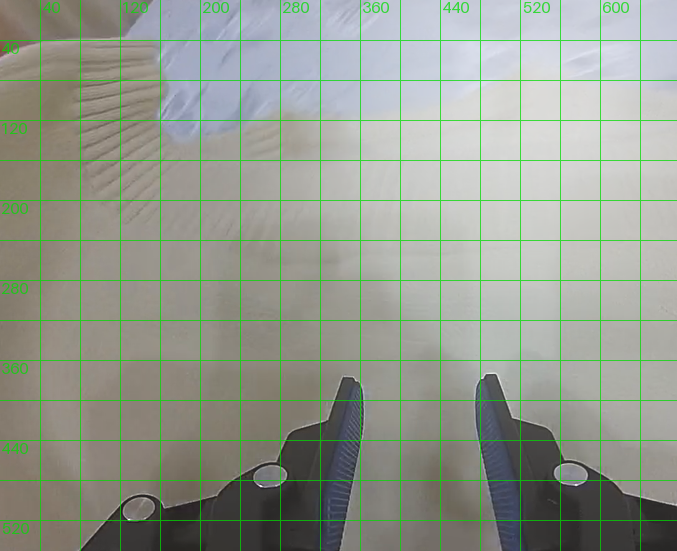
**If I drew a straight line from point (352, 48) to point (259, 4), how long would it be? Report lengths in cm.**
That's roughly 22.7 cm.

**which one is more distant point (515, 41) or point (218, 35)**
The farther one is point (218, 35).

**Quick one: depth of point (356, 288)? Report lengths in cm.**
Around 19.6 cm.

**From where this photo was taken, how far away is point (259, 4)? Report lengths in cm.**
It's roughly 45.9 cm from the lens.

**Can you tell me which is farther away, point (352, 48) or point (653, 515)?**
I'd go with point (352, 48).

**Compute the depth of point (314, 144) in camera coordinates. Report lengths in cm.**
Estimated at 25.1 cm.

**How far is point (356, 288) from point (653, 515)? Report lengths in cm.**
My estimate is 15.1 cm.

